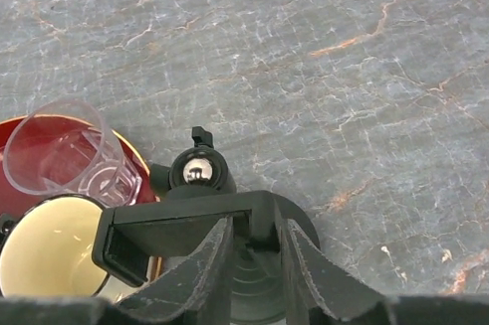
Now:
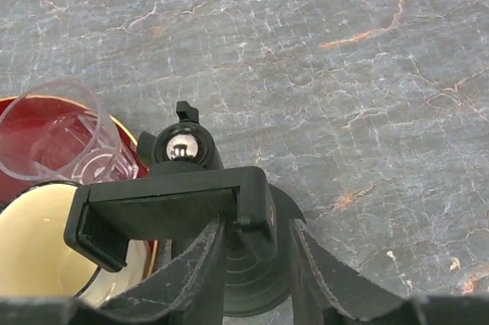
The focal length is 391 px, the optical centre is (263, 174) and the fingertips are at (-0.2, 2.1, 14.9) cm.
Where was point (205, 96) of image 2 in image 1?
[202, 107]
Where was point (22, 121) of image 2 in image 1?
[30, 140]
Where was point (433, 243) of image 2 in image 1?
[425, 236]
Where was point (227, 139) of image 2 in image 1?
[225, 147]
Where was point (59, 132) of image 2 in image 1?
[65, 148]
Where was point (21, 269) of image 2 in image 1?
[36, 279]
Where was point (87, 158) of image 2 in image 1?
[92, 172]
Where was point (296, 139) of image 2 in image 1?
[290, 144]
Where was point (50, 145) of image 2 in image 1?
[57, 161]
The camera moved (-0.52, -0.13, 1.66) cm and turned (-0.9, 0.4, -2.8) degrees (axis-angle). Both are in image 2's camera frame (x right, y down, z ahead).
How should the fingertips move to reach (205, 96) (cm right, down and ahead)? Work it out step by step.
Same point in image 1: (202, 107)
Lens distortion: small
Corrected for the turn = (202, 107) rotated by (0.9, -0.4, 2.8) degrees = (203, 98)
Shift in x = 203 - 205 = -2 px, too small to triangulate
Depth by eye ≈ 39.0 cm
Right of the camera = (x - centre x) × depth / focal length = (205 - 263) × 39.0 / 391 = -5.8 cm
Down from the camera = (y - centre y) × depth / focal length = (96 - 174) × 39.0 / 391 = -7.8 cm
Offset = (right, down, depth) - fingertips = (-5.8, -7.8, 39.0) - (-0.2, 2.1, 14.9) = (-5.6, -9.9, 24.1) cm
If I closed now, would that point be between the fingertips? no
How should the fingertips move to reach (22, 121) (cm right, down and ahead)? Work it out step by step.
Same point in image 1: (30, 140)
Lens distortion: small
Corrected for the turn = (30, 140) rotated by (0.9, -0.4, 2.8) degrees = (28, 122)
Shift in x = 28 - 22 = 6 px, too small to triangulate
Depth by eye ≈ 30.8 cm
Right of the camera ≈ -19.2 cm
Down from the camera ≈ -4.3 cm
Offset = (right, down, depth) - fingertips = (-19.2, -4.3, 30.8) - (-0.2, 2.1, 14.9) = (-19.0, -6.4, 15.9) cm
If I closed now, would that point be between the fingertips? no
